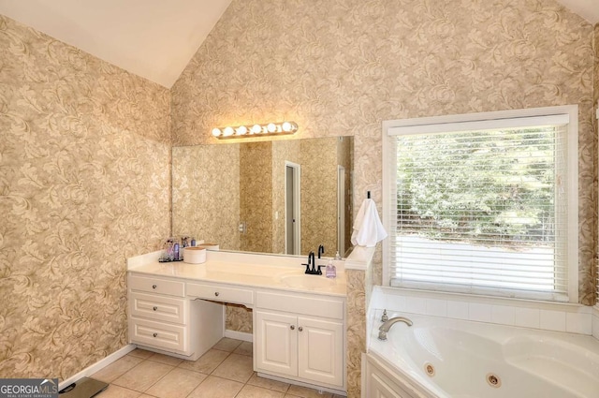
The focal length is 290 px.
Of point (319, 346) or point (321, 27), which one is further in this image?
point (321, 27)

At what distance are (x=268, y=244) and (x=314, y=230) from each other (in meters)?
0.49

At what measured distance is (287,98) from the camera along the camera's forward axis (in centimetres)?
265

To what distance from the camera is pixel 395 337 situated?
200 cm

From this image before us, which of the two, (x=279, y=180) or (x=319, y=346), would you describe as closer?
(x=319, y=346)

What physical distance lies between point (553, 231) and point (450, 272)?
731 mm

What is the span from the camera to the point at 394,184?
7.82ft

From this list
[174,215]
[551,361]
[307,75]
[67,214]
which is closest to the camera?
[551,361]

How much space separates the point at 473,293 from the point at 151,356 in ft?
9.24

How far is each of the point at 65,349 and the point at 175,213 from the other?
4.70 feet

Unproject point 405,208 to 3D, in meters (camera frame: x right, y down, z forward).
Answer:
(0.87, 0.08, 2.37)

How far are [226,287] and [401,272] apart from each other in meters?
1.43

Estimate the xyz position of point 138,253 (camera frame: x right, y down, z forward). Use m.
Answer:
(-1.55, 0.52, 2.77)

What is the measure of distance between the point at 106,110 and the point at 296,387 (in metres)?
2.72

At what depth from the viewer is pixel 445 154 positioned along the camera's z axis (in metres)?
2.25

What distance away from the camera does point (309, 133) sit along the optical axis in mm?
2586

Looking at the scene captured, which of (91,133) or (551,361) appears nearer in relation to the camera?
(551,361)

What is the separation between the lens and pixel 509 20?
2.06 metres

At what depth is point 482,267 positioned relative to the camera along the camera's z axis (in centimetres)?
218

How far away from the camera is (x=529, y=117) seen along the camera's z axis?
6.61ft

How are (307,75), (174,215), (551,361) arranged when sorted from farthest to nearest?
(174,215)
(307,75)
(551,361)

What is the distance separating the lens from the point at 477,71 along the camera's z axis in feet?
7.00

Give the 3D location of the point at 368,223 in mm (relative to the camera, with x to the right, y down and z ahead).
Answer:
(535, 189, 2238)
